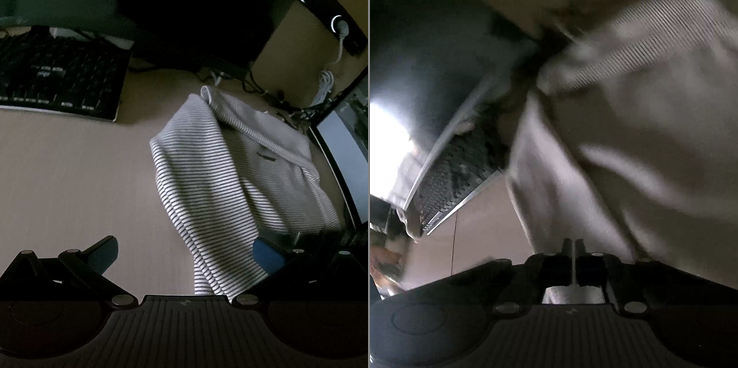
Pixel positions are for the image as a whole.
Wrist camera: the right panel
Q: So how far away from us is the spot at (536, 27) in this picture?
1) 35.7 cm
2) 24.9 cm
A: 1) 35.7 cm
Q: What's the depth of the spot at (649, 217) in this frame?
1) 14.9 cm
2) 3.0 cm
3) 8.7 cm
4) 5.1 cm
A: 1) 14.9 cm
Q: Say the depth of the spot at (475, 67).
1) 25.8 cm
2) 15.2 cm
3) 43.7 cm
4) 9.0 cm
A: 1) 25.8 cm
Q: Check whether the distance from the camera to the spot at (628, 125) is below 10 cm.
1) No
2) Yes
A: 1) No
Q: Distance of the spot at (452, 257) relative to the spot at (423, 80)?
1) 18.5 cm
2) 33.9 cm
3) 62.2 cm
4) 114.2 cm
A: 2) 33.9 cm
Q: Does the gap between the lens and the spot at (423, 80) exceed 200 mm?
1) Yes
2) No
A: 1) Yes
